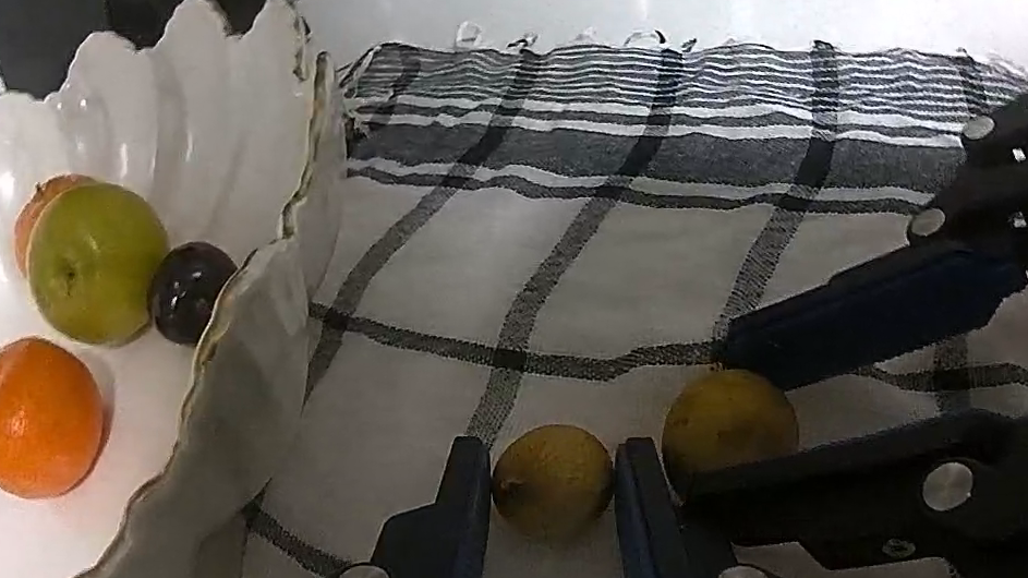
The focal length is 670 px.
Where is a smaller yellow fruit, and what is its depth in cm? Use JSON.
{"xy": [553, 485], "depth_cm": 11.9}
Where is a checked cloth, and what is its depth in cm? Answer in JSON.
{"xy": [615, 255], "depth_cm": 17.6}
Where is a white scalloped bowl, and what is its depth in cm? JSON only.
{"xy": [178, 113], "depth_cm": 21.3}
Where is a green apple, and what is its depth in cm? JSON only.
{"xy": [95, 261], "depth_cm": 15.7}
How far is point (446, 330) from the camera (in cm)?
17.0
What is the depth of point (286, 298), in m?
0.11
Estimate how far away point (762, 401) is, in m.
0.12
